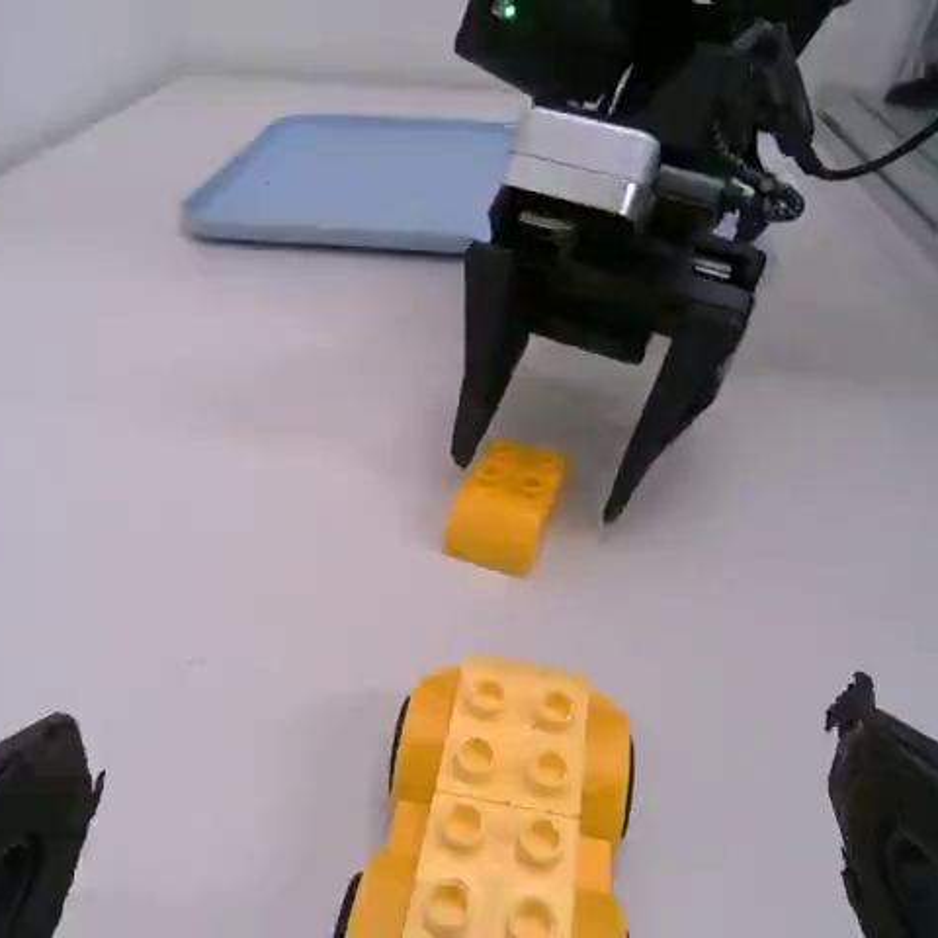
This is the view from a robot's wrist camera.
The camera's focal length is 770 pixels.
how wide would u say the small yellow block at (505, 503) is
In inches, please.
1.3 inches.
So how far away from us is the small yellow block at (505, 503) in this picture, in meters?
0.267 meters.
